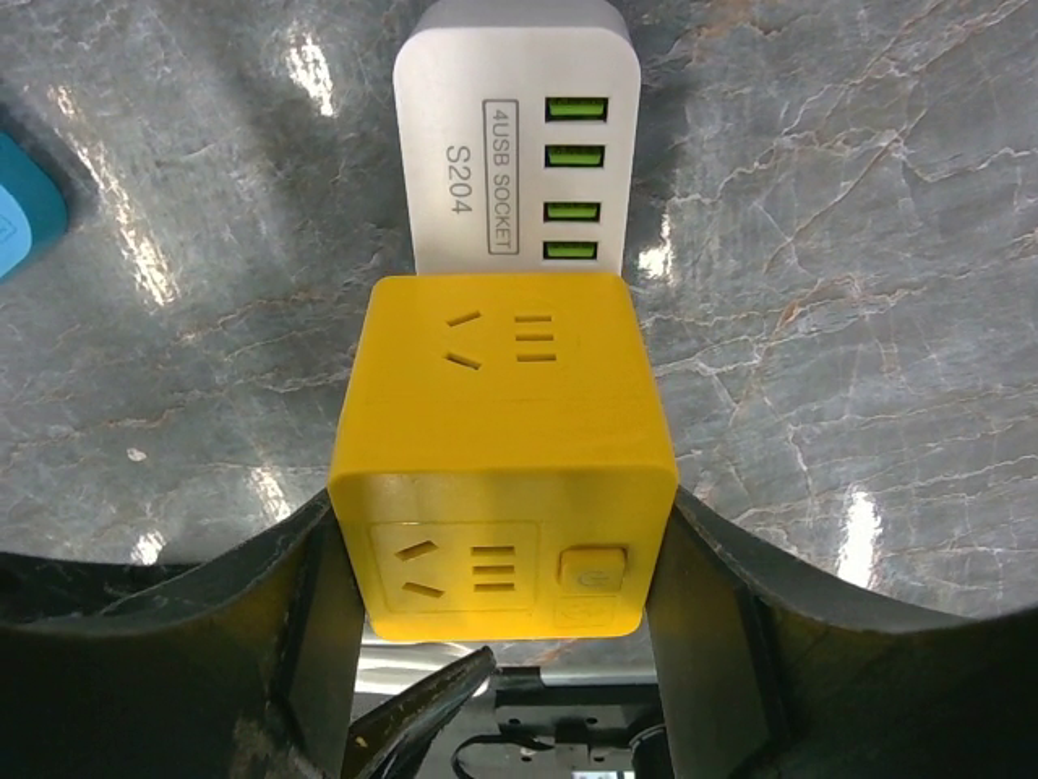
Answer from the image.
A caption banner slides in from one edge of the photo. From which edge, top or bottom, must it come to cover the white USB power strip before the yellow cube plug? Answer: top
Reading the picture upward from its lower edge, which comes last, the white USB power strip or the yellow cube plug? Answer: the white USB power strip
